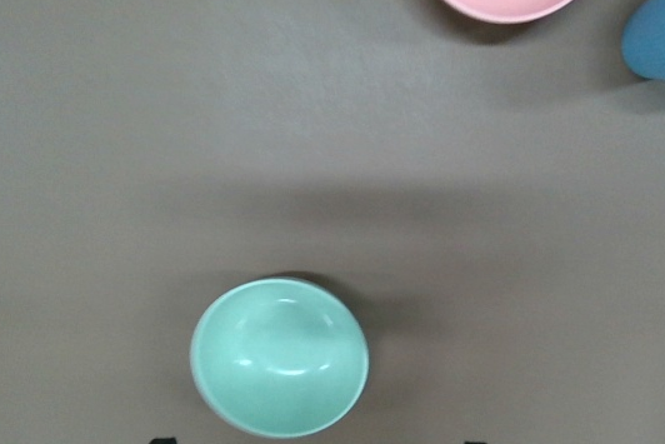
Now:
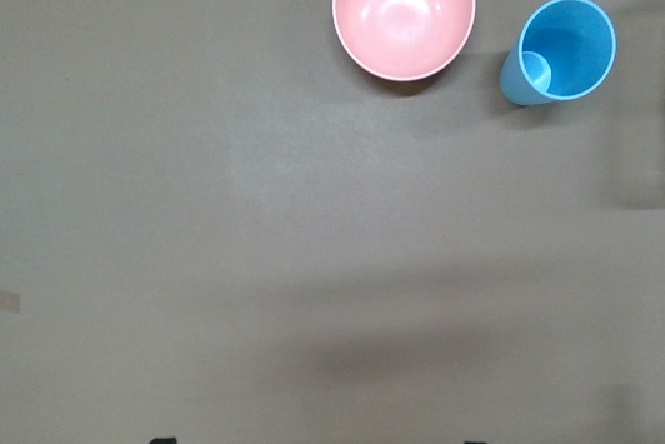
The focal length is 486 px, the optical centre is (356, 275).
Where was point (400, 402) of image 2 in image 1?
[415, 443]
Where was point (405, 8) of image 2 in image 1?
out of view
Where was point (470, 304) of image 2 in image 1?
[523, 337]
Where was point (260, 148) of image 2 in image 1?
[266, 95]
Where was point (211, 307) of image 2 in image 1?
[182, 306]
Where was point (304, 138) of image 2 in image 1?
[330, 88]
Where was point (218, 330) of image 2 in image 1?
[189, 336]
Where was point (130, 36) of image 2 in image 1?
out of view
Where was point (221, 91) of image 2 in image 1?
[216, 3]
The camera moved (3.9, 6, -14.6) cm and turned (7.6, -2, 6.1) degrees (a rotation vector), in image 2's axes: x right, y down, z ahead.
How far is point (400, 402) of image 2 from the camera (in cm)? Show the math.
Same point in image 1: (415, 443)
Lens distortion: small
Corrected for the turn = (415, 443) rotated by (-7.6, 2, -6.1) degrees = (458, 511)
Parallax in y = 511 - 402 = 109 px
Pixels from centre = 511 - 275 = 236 px
Depth = (focal length * move down - pixels from centre * move ahead) / parallax = (486 * 6 - 236 * (-14.6)) / 109 = (2916 - (-3445.6)) / 109 = 6361.6 / 109 = 58.4 cm
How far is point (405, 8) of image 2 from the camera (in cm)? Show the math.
Same point in image 1: out of view, so can't triangulate
Depth by eye: about 49.4 cm
